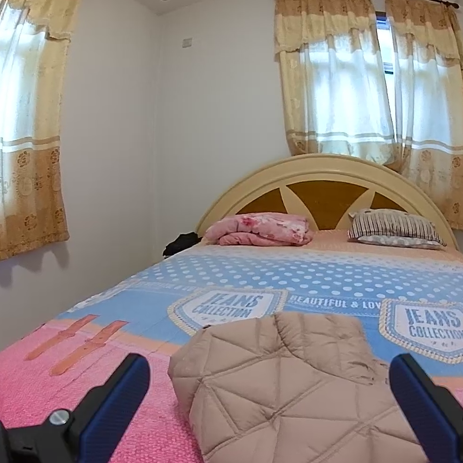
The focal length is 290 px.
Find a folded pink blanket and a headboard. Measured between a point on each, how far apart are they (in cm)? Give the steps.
Folded pink blanket: pixel (261, 230), depth ≈ 147.3 cm
Headboard: pixel (322, 178), depth ≈ 181.2 cm
Offset across the image ≈ 56.8 cm
Depth offset = 181.2 − 147.3 = 33.9 cm
Total distance = √(offset across the image² + depth offset²) = √(56.8² + 33.9²) = 66.1 cm
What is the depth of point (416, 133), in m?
1.631
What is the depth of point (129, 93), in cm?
165.5
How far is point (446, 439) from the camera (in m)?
0.063
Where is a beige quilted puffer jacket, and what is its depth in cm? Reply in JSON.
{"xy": [299, 418], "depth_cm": 24.6}
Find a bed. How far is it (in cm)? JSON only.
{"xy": [40, 404], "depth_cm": 33.7}
